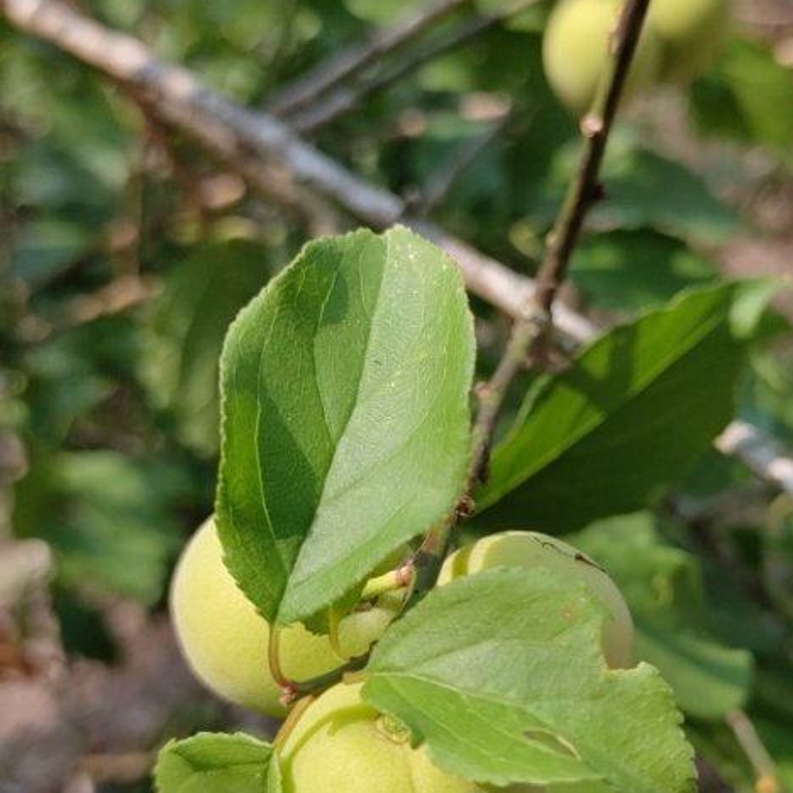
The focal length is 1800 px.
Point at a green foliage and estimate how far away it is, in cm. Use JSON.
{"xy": [343, 417], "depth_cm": 21.0}
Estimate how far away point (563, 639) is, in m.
0.192
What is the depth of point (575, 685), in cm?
19.0
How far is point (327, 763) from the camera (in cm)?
20.2
